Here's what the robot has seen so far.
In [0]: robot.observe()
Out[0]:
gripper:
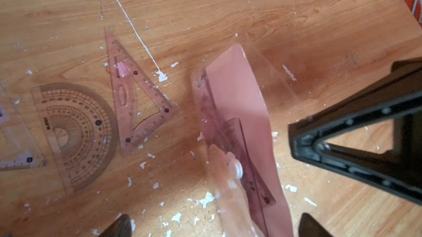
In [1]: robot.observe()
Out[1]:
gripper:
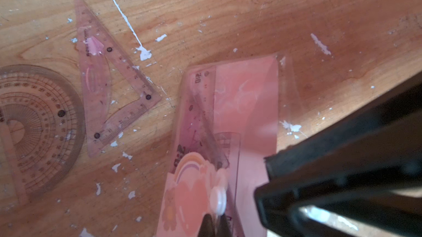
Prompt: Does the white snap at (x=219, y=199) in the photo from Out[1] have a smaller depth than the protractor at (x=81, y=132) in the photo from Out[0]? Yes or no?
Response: yes

